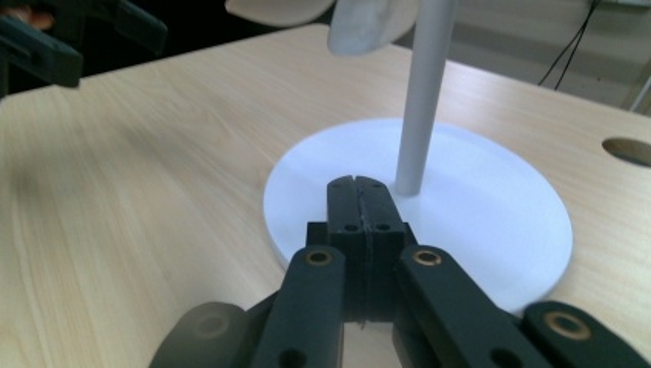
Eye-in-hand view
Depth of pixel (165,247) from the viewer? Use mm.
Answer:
Somewhere near 216 mm.
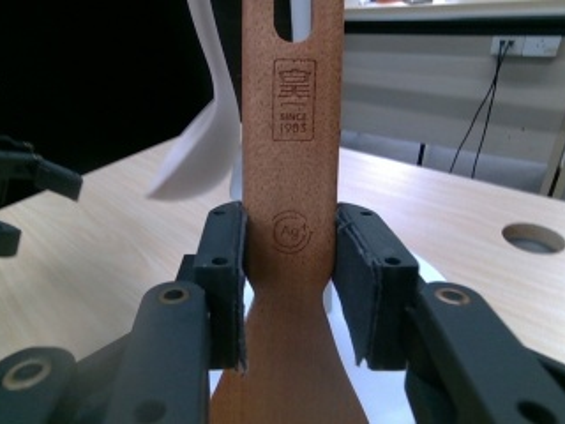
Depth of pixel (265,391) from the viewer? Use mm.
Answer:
Somewhere near 98 mm.
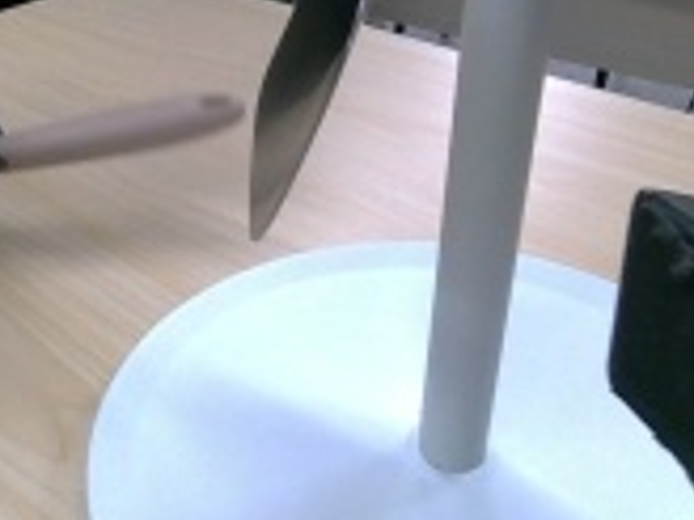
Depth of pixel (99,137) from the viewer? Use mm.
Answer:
Somewhere near 348 mm.
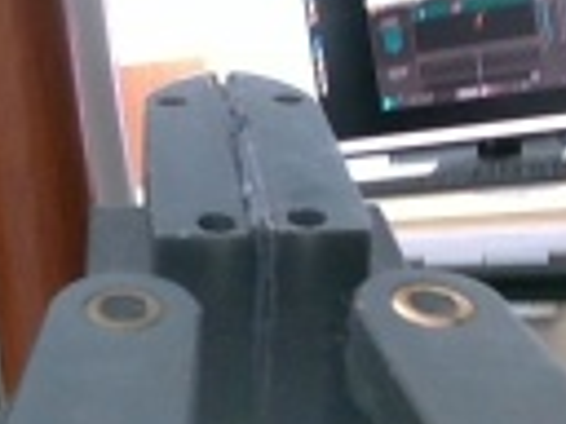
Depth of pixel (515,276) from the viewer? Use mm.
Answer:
Somewhere near 1051 mm.
